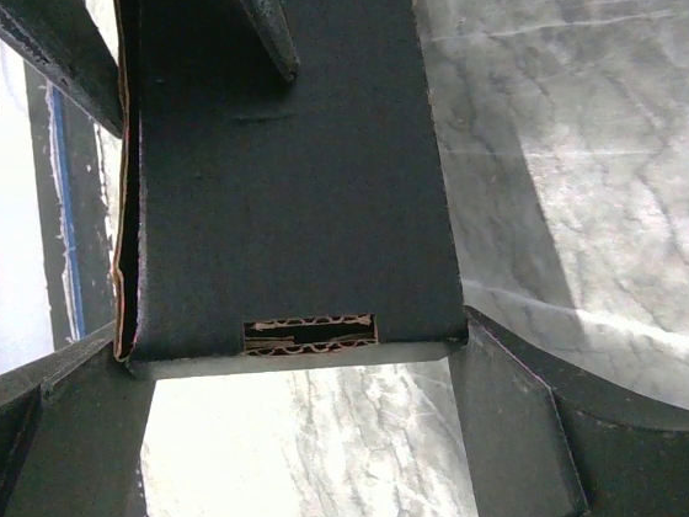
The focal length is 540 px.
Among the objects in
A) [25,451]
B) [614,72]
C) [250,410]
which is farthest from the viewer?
[250,410]

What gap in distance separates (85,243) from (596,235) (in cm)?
33.3

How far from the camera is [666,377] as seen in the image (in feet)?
0.425

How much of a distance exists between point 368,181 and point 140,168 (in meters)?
0.053

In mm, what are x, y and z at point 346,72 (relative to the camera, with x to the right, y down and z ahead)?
(0, -48, 136)

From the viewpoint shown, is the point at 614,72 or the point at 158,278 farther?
the point at 614,72

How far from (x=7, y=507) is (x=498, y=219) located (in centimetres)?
13.3

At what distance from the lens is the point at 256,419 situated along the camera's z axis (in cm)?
23.9

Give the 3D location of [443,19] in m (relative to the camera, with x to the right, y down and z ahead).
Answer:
(0.031, -0.075, 0.167)

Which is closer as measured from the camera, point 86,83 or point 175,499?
point 86,83

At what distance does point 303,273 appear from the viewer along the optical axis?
119 millimetres

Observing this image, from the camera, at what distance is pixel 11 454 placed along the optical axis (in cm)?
7.6

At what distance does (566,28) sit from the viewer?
0.142 meters

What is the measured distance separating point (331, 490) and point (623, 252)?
0.139 meters

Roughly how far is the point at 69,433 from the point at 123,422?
0.083 ft

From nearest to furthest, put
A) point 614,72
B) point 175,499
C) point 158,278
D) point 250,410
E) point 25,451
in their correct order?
point 25,451
point 158,278
point 614,72
point 250,410
point 175,499

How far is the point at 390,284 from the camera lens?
4.84 inches

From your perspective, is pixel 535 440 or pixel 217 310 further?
pixel 217 310

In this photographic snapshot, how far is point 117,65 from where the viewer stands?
0.128 m

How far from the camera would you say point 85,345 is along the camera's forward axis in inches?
4.32

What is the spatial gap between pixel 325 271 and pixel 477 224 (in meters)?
0.062

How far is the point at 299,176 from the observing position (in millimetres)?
126

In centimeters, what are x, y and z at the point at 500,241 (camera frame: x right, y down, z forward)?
(4.5, -0.5, 15.7)
